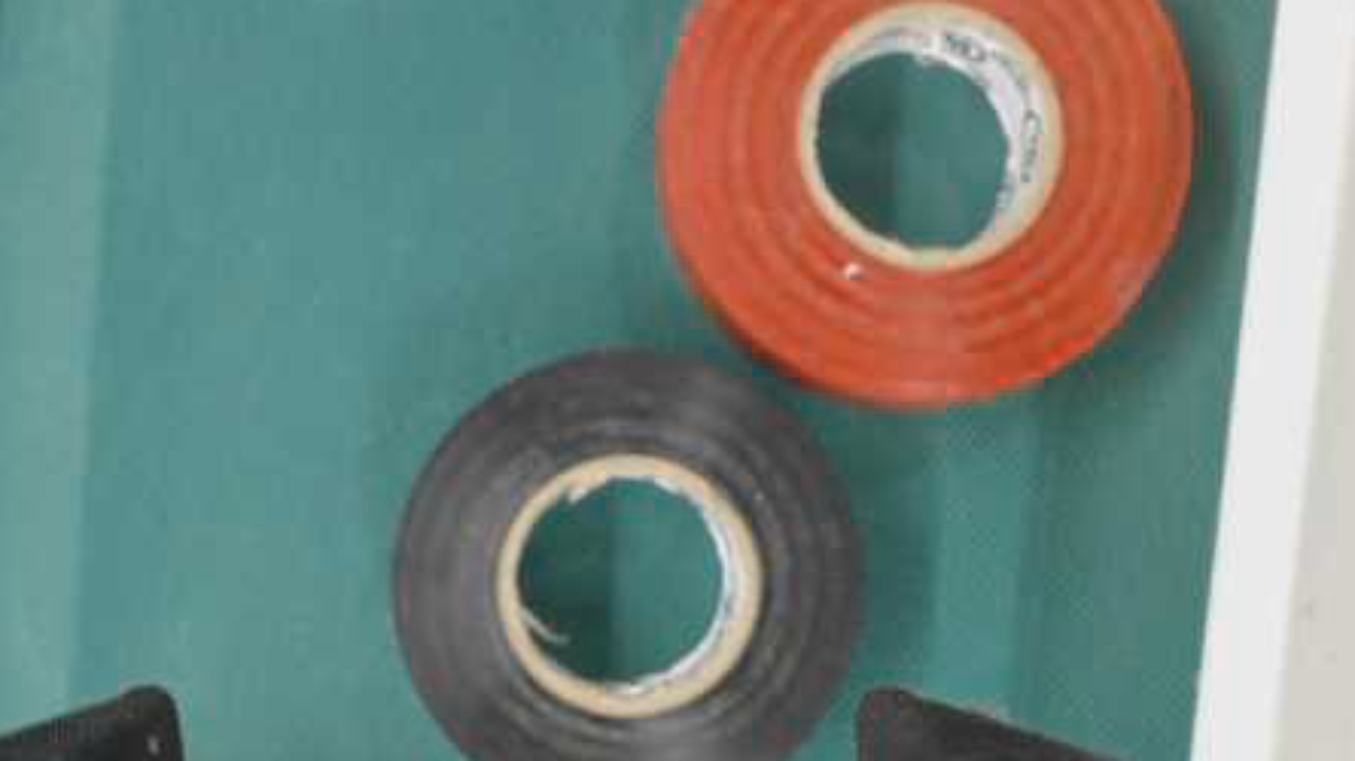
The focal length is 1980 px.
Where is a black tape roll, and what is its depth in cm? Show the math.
Pixel: (589, 421)
Edge pixels: (397, 584), (863, 584)
Apparent size = 863 − 397 = 466 px
Real size ≈ 6.4 cm
Depth = focal length × real size ÷ apparent size = 1980 × 6.4 ÷ 466 = 27.2 cm
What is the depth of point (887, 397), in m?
0.27
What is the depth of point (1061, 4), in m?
0.26
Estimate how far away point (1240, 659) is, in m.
0.25
